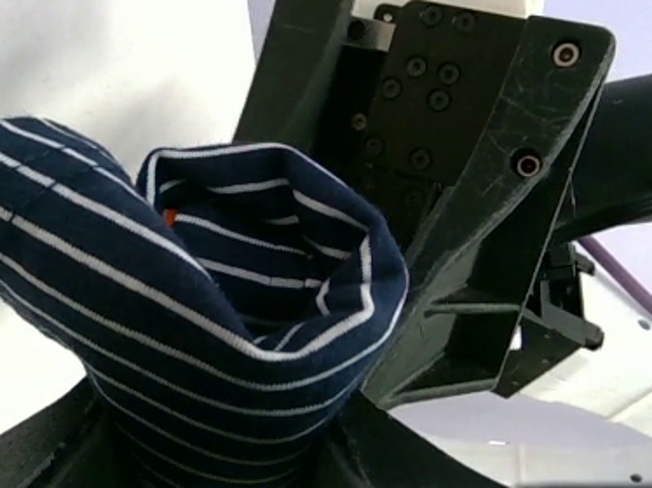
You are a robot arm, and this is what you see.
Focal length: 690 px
Input: The underwear at <203, 302> and the point at <595, 384>: how much farther off is the second one?
a) 3 cm
b) 5 cm
c) 25 cm
d) 12 cm
Output: c) 25 cm
Input: From where this photo was taken, how far away is the point at <502, 210>?
a) 17 cm
b) 10 cm
Output: a) 17 cm
Input: Compute the norm of the vector from the point at <16, 35> to the point at <131, 223>.
a) 38 cm
b) 25 cm
c) 87 cm
d) 58 cm
Output: b) 25 cm
Input: Estimate the distance from the camera to the point at <4, 241>.
a) 8 cm
b) 47 cm
c) 15 cm
d) 26 cm
Output: a) 8 cm
Input: The underwear at <203, 302> from the point at <502, 210>, distance?
a) 11 cm
b) 7 cm
Output: a) 11 cm
